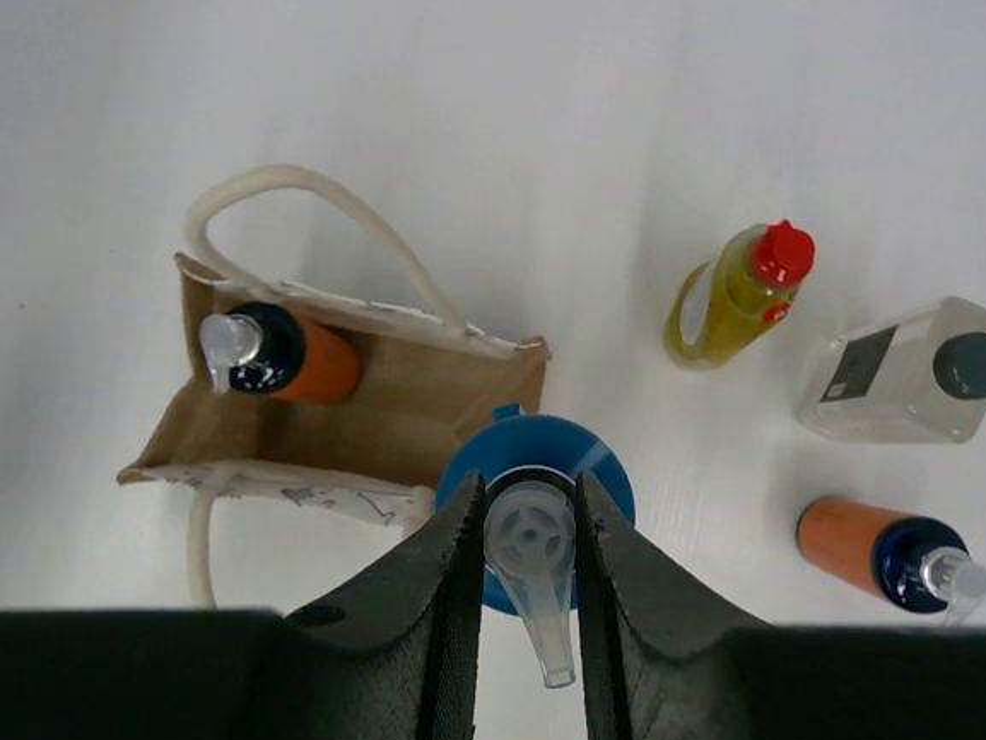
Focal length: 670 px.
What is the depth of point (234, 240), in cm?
53.6
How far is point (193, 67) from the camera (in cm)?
54.9
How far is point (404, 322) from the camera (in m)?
0.420
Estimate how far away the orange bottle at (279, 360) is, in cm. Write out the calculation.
Actual size ≈ 5.1 cm
Edge pixels: (275, 396), (285, 311)
Size in pixels = √((285 - 275)² + (396 - 311)²) = 86 px
Distance from the camera = focal length · actual size / size in pixels = 670 · 5.1 / 86 = 39.7 cm
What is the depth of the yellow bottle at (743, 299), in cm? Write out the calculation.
Actual size ≈ 4.9 cm
Edge pixels: (712, 261), (768, 329)
Size in pixels = √((768 - 712)² + (329 - 261)²) = 88 px
Distance from the camera = focal length · actual size / size in pixels = 670 · 4.9 / 88 = 37.3 cm
